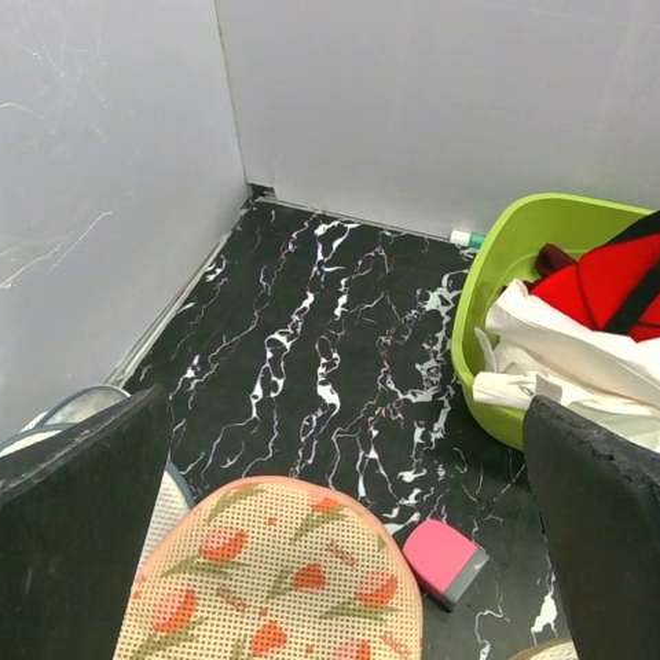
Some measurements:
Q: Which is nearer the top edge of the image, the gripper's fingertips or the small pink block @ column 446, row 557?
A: the gripper's fingertips
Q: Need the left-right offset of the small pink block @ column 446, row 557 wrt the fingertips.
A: 6.6 centimeters right
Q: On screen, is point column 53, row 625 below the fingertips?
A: yes
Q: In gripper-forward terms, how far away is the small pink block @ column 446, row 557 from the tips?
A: 6.4 centimeters
